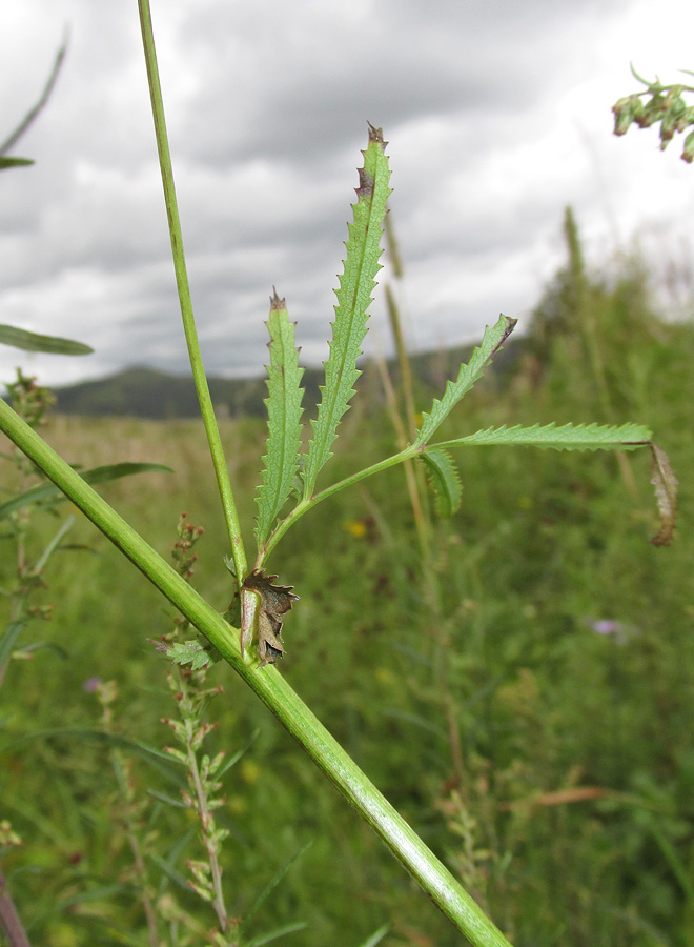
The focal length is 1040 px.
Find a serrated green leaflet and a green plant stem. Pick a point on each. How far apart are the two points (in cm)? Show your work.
Serrated green leaflet: at (351, 305), depth ≈ 14.4 cm
Green plant stem: at (327, 494), depth ≈ 14.5 cm
Gap across the image ≈ 2.6 cm
Depth gap = 14.5 - 14.4 = 0.1 cm
Distance = sqrt(gap across the image^2 + depth gap^2) = sqrt(2.6^2 + 0.1^2) = 2.6 cm
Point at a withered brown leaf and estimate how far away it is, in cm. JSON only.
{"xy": [664, 496], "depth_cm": 15.0}
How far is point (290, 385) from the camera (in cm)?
14.4
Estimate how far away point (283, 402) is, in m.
0.143
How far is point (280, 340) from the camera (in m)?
0.144
